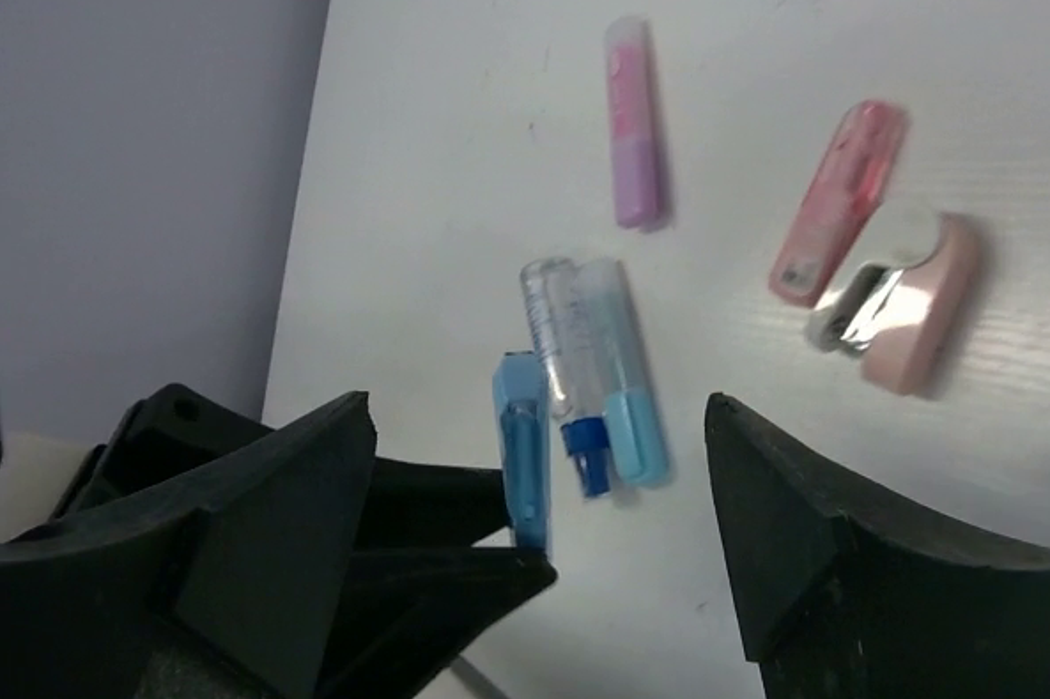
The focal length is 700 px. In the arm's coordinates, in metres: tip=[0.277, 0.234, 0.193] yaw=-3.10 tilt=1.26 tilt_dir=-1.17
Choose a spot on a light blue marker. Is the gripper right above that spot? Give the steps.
Light blue marker: at (620, 372)
Where the gripper would land: (890, 441)
Gap right in the image ≈ -0.123 m
Gap up in the image ≈ 0.038 m
Image right, in the arm's axes = (cos(yaw), sin(yaw)) = (cos(-3.10), sin(-3.10)) = (-0.999, -0.042)
Image up, in the arm's axes = (-sin(yaw), cos(yaw)) = (0.042, -0.999)
Move = gap right × image right + gap up × image up = -0.123 × (-0.999, -0.042) + 0.038 × (0.042, -0.999) = (0.124, -0.033) m
Target = tip + move = (0.277, 0.234) + (0.124, -0.033) = (0.401, 0.201) m
Length of the move = √(0.124² + (-0.033)²) = 0.128 m
Lined up (within 0.02 m)? 0.128 ≥ 0.02, so no
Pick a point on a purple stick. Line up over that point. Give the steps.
Purple stick: at (633, 124)
Where the gripper would land: (890, 441)
Gap right in the image ≈ -0.102 m
Gap up in the image ≈ 0.162 m
Image right, in the arm's axes = (cos(yaw), sin(yaw)) = (cos(-3.10), sin(-3.10)) = (-0.999, -0.042)
Image up, in the arm's axes = (-sin(yaw), cos(yaw)) = (0.042, -0.999)
Move = gap right × image right + gap up × image up = -0.102 × (-0.999, -0.042) + 0.162 × (0.042, -0.999) = (0.109, -0.158) m
Target = tip + move = (0.277, 0.234) + (0.109, -0.158) = (0.386, 0.076) m
Length of the move = √(0.109² + (-0.158)²) = 0.192 m
Lined up before moving (within 0.02 m)? 0.192 ≥ 0.02, so no
